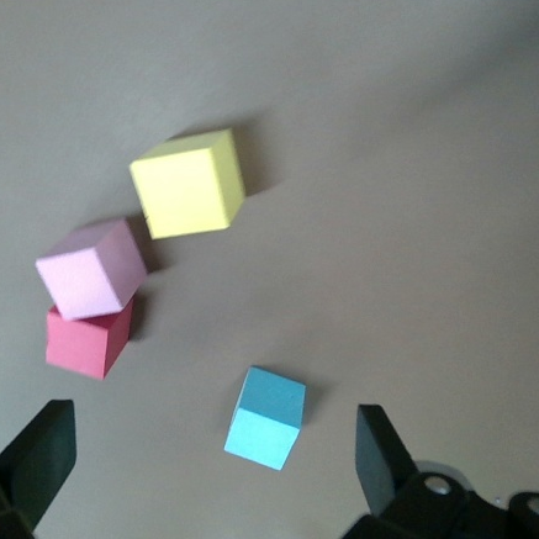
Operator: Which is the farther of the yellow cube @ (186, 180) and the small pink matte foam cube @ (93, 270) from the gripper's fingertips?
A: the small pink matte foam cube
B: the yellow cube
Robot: A
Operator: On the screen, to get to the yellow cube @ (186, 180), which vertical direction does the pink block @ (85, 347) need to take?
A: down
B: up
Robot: B
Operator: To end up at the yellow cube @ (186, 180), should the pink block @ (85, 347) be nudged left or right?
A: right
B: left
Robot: A
